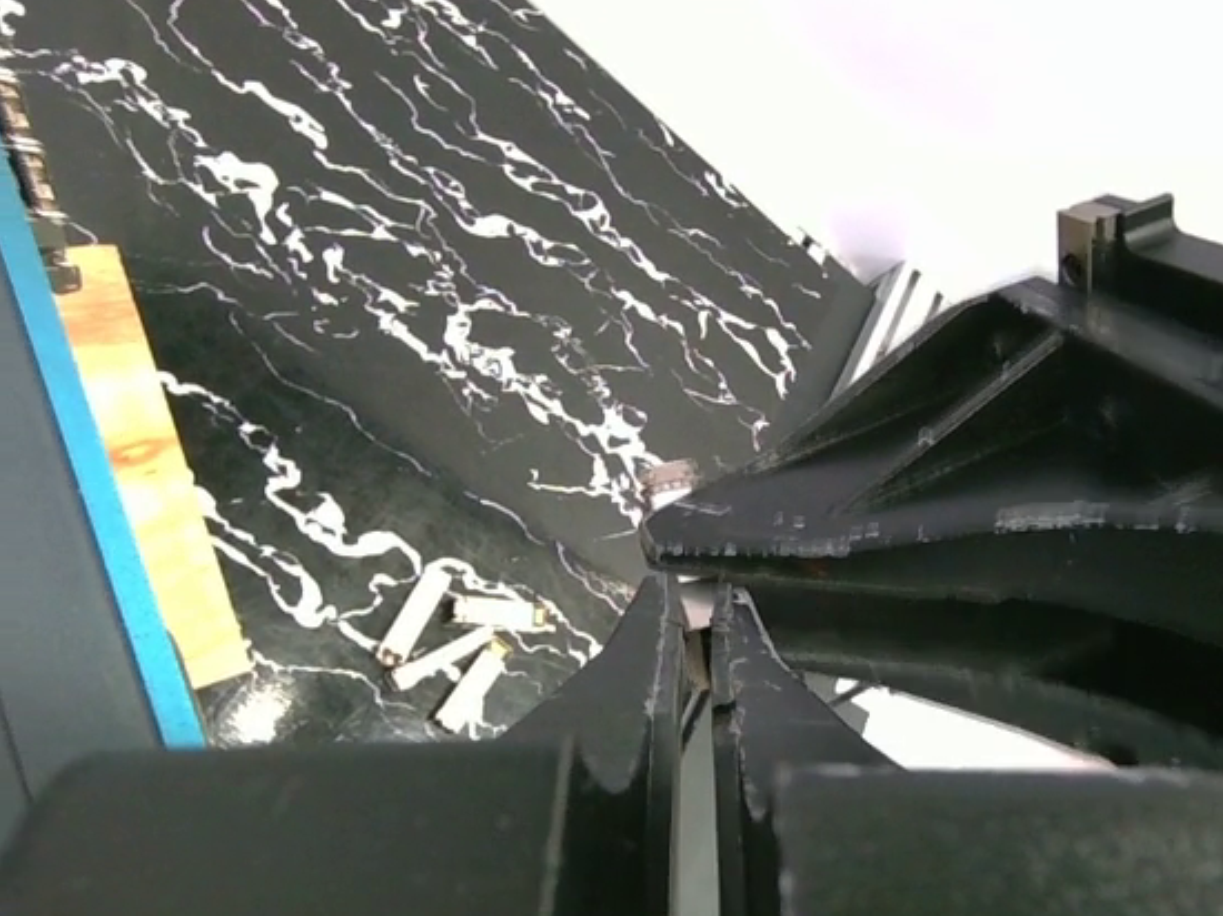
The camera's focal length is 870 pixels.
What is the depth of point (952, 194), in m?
0.688
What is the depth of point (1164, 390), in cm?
12.1
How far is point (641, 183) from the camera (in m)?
0.632
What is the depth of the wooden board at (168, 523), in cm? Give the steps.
True size ≈ 22.1 cm
Edges: (77, 249), (220, 679)
Apparent size = √((220 - 77)² + (679 - 249)²) = 453 px
Distance = focal length · true size / apparent size = 870 · 22.1 / 453 = 42.4 cm
